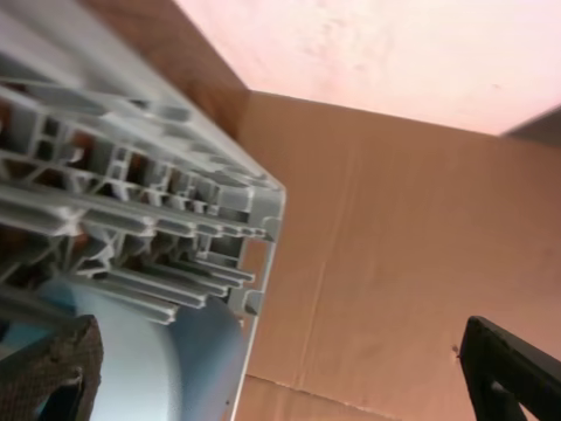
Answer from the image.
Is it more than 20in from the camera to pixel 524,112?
no
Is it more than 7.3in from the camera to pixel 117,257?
yes
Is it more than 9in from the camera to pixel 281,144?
yes
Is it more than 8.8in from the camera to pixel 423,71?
yes
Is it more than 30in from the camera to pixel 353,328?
no
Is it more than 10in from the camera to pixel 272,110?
yes
